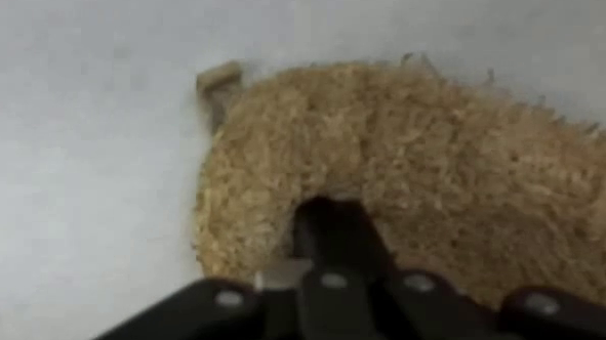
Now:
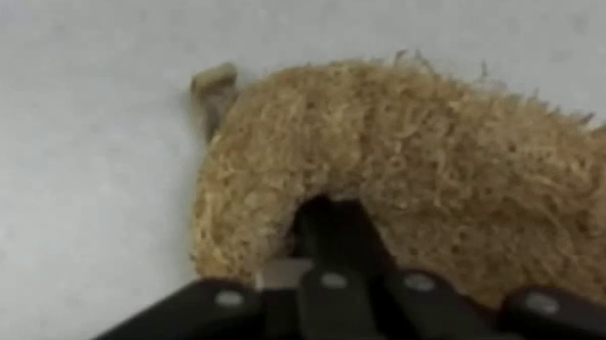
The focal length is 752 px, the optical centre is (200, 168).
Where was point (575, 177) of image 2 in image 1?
moved
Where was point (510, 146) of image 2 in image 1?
moved
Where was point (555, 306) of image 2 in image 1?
on the gripper
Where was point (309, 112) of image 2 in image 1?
moved
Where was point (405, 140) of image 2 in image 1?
moved
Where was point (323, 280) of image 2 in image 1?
on the gripper
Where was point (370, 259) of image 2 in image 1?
on the gripper
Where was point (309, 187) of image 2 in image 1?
moved
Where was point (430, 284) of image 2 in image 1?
on the gripper
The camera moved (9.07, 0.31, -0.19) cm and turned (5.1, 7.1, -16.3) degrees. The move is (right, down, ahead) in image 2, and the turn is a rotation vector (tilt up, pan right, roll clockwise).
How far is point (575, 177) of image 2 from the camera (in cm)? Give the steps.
Same point in image 1: it moved, so can't triangulate
Estimated depth ≈ 15.2 cm
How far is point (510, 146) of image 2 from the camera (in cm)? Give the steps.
Same point in image 1: it moved, so can't triangulate
Estimated depth ≈ 15.3 cm
